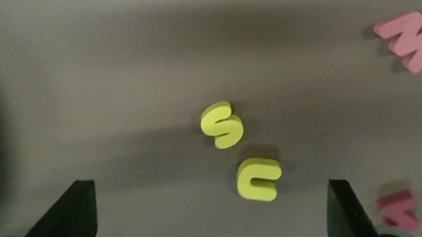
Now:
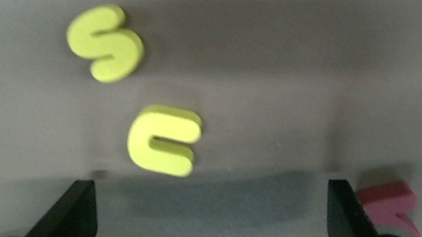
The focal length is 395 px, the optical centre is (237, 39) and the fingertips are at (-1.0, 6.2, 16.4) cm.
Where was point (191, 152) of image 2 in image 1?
[275, 185]
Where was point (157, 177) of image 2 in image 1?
[256, 203]
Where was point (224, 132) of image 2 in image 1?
[295, 171]
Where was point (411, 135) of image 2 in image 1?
[410, 161]
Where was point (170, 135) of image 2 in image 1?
[263, 176]
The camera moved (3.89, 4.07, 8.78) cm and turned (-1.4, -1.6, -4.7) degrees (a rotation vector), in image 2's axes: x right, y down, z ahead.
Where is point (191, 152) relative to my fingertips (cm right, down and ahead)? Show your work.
Match in image 1: (275, 185)
Lens distortion: small
With the camera's turn undone = (275, 185) rotated by (1.4, 1.6, 4.7) degrees = (274, 178)
Parallax in x = 274 − 191 = 83 px
Pixels from centre = 274 − 237 = 37 px
Depth = (focal length × move right − pixels from centre × move ahead) / parallax = (395 × 3.89 − 37 × 8.78) / 83 = (1536.55 − 324.86) / 83 = 1211.69 / 83 = 14.6 cm
Right of the camera = (x − centre x) × depth / focal length = (191 − 237) × 14.6 / 395 = -1.7 cm
Down from the camera = (y − centre y) × depth / focal length = (152 − 39) × 14.6 / 395 = 4.2 cm
Offset = (right, down, depth) − fingertips = (-1.7, 4.2, 14.6) − (-1.0, 6.2, 16.4) = (-0.7, -2.0, -1.8) cm
Would closing now pinch that exact spot? no
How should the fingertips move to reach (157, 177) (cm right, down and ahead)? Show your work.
Match in image 1: (256, 203)
Lens distortion: small
With the camera's turn undone = (256, 203) rotated by (1.4, 1.6, 4.7) degrees = (254, 193)
Parallax in x = 254 − 157 = 97 px
Pixels from centre = 254 − 237 = 17 px
Depth = (focal length × move right − pixels from centre × move ahead) / parallax = (395 × 3.89 − 17 × 8.78) / 97 = (1536.55 − 149.26) / 97 = 1387.29 / 97 = 14.3 cm
Right of the camera = (x − centre x) × depth / focal length = (157 − 237) × 14.3 / 395 = -2.9 cm
Down from the camera = (y − centre y) × depth / focal length = (177 − 39) × 14.3 / 395 = 5.0 cm
Offset = (right, down, depth) − fingertips = (-2.9, 5.0, 14.3) − (-1.0, 6.2, 16.4) = (-1.9, -1.2, -2.1) cm
Would closing now pinch that exact spot? maybe
